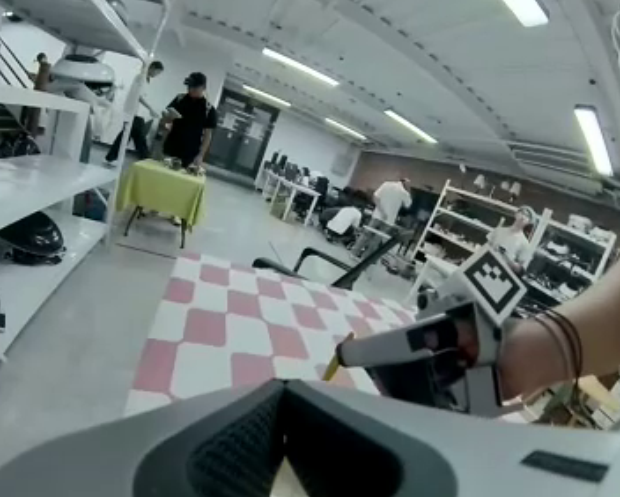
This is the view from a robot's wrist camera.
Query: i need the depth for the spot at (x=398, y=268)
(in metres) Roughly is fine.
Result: 4.99 metres.
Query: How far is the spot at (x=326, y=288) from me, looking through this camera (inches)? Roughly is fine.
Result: 29 inches.
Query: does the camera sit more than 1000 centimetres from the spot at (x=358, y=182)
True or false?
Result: False.
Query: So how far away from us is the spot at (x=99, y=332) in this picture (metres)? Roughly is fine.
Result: 1.04 metres.
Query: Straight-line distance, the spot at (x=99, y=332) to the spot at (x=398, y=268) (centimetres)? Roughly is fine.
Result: 480 centimetres.
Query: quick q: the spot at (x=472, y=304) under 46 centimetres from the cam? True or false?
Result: True.
